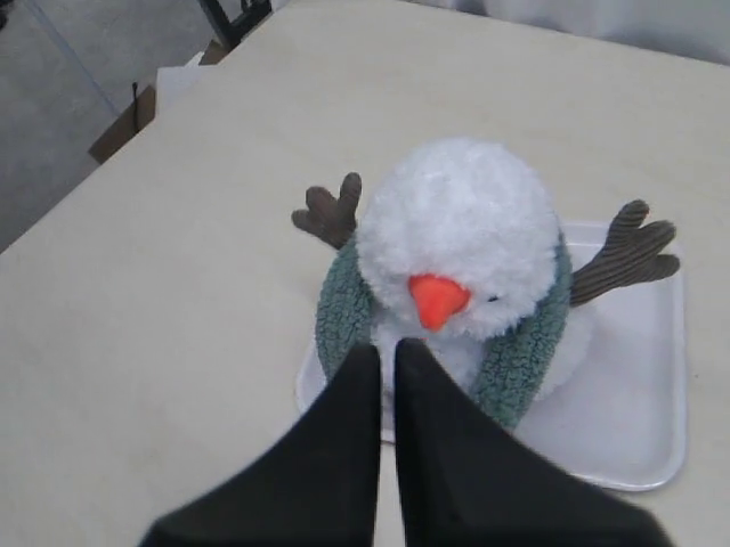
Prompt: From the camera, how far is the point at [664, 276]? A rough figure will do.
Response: around 31 cm

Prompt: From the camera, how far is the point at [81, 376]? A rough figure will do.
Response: around 50 cm

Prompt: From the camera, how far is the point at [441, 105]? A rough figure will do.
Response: around 58 cm

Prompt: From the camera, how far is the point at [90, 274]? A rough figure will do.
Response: around 58 cm

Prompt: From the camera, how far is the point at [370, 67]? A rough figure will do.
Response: around 65 cm

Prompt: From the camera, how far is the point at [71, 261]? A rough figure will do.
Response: around 60 cm

